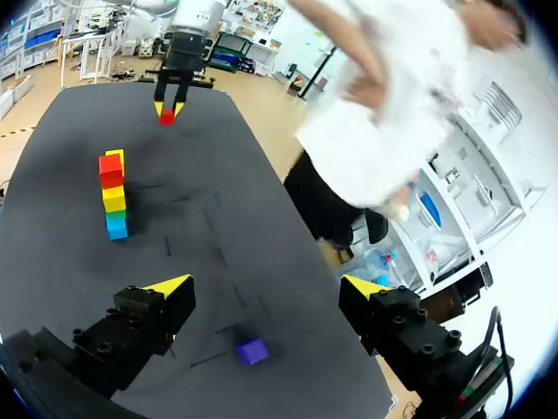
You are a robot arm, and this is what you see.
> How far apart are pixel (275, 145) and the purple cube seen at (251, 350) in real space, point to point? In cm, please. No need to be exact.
196 cm
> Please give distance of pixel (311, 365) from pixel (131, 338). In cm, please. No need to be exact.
33 cm
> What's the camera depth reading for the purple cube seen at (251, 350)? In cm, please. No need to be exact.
22 cm
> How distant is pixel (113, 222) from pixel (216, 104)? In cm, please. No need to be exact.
54 cm
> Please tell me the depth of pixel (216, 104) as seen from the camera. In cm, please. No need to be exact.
60 cm
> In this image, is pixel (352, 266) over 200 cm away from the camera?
no
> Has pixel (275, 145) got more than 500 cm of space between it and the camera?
no
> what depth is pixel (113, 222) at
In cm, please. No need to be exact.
21 cm
